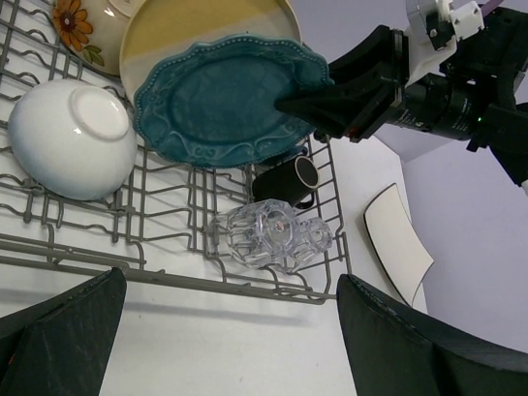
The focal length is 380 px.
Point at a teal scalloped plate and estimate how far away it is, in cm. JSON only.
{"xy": [205, 111], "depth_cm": 39.9}
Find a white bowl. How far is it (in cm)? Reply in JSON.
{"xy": [73, 137], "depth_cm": 32.6}
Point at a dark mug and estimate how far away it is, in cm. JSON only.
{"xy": [288, 183], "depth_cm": 51.0}
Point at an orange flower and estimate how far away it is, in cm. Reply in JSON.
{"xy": [73, 28], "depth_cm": 40.3}
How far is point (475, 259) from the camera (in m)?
0.84
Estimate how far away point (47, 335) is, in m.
0.09
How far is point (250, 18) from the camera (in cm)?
40.0
